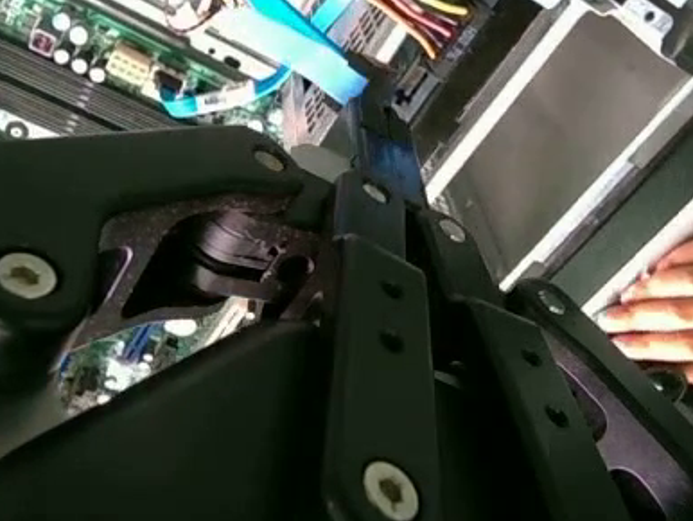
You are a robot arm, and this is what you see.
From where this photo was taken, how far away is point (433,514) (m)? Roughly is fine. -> 0.07
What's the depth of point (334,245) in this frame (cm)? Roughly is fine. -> 10
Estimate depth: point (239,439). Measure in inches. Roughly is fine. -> 3
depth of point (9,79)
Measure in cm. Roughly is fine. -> 33
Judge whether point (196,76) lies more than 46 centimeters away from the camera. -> no
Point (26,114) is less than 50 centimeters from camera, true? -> yes
